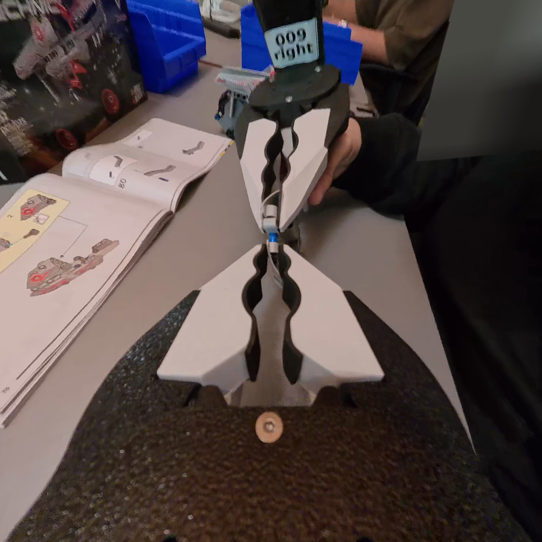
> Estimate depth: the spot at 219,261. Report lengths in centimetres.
22.2 cm
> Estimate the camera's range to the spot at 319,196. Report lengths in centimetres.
18.5 cm
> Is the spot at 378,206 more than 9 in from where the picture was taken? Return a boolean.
true
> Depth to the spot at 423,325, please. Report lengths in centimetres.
21.7 cm
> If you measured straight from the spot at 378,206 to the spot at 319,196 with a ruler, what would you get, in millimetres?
161 mm
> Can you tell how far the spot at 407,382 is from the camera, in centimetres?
6.3 cm
